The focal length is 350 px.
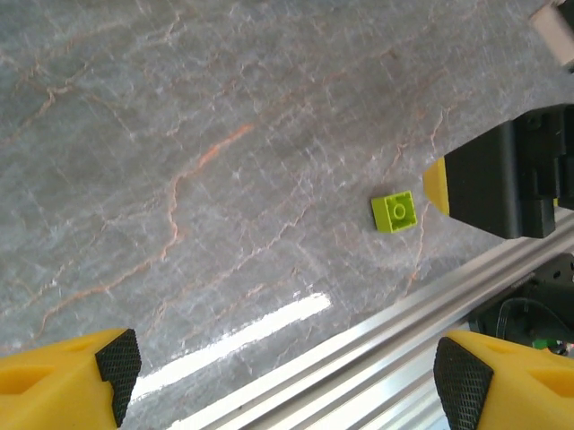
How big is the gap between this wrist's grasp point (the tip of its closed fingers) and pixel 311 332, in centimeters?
21.4

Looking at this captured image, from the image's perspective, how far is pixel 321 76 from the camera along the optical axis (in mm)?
312

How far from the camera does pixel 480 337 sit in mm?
85

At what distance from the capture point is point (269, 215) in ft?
0.934

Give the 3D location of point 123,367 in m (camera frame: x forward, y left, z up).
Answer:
(0.085, 0.039, -0.037)

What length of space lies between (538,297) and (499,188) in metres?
0.282

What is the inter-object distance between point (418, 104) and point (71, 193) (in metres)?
0.322

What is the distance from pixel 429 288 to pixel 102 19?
1.184 feet

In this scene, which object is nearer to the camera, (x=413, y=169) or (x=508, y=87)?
(x=413, y=169)

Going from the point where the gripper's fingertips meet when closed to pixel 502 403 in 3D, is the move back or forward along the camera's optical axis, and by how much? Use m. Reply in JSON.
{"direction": "back", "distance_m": 0.026}

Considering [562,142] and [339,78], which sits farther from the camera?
[339,78]

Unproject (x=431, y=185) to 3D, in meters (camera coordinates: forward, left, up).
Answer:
(0.221, -0.094, 0.019)

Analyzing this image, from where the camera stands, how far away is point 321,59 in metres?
0.312

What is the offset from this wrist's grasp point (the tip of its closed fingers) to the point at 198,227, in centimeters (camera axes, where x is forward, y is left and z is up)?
(16.7, 6.3, 2.6)

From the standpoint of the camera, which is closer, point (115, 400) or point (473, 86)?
point (115, 400)

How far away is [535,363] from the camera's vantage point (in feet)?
0.232

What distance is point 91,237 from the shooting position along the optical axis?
0.756 ft

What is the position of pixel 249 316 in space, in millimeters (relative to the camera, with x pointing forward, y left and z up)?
(274, 26, -78)

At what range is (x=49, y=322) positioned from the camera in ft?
0.717

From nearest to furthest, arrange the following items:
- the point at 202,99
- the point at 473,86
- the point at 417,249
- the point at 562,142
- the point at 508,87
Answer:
the point at 562,142 → the point at 202,99 → the point at 417,249 → the point at 473,86 → the point at 508,87

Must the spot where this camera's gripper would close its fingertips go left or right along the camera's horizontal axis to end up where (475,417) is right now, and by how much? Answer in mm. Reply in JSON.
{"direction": "right", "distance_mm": 41}

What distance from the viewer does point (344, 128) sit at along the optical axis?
1.048ft

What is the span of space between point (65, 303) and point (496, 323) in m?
0.405

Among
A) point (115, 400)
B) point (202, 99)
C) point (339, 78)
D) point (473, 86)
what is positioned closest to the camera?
point (115, 400)

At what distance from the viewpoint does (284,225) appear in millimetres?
290

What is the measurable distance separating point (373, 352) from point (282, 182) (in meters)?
0.178

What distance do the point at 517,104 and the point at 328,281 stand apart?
33.9 cm
